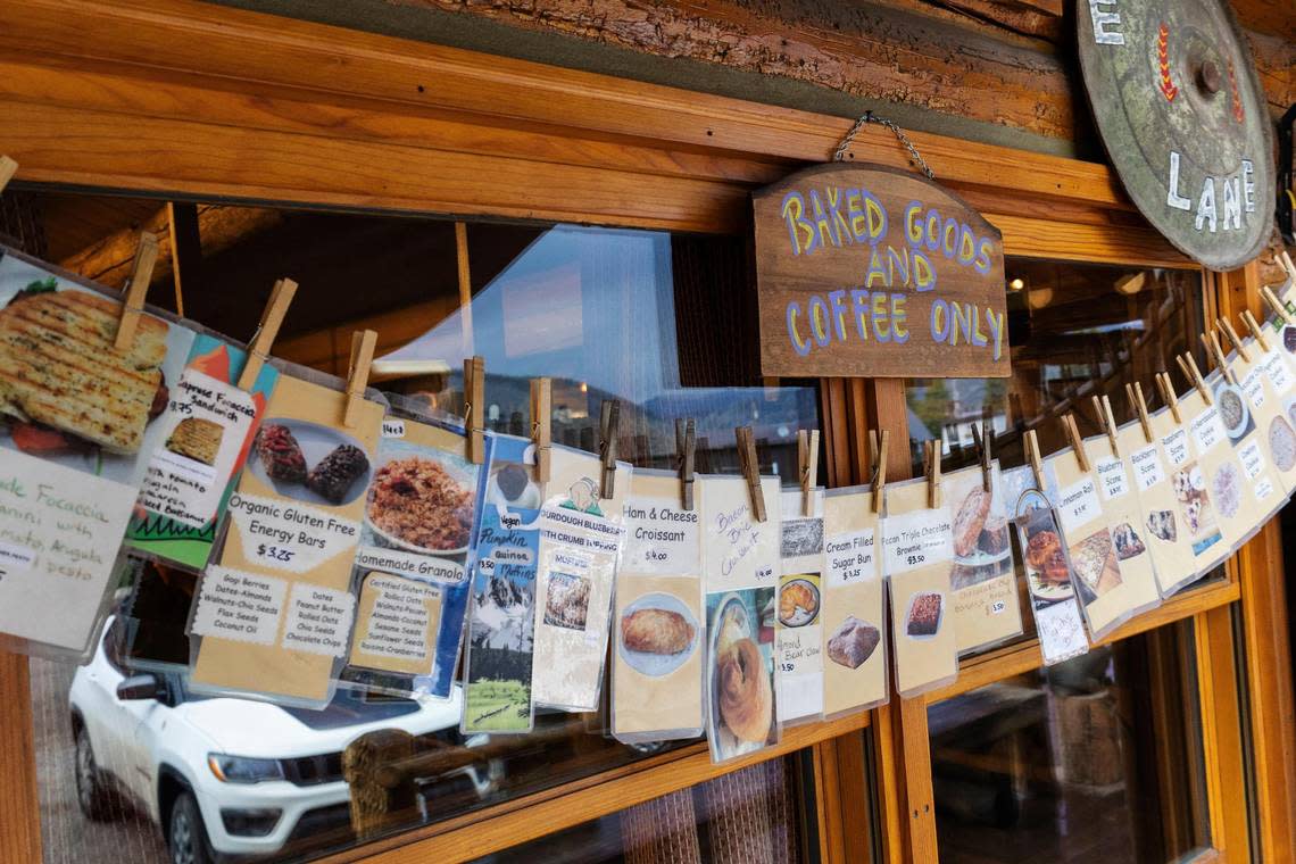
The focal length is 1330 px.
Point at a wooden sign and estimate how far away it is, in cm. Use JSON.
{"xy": [877, 277], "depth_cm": 130.7}
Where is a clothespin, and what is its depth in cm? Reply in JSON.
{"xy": [136, 290], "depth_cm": 88.2}
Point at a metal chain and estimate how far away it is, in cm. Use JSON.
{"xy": [894, 129], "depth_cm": 137.0}
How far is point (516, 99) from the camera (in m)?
1.071
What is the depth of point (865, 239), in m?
1.296
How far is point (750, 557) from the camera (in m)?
1.209
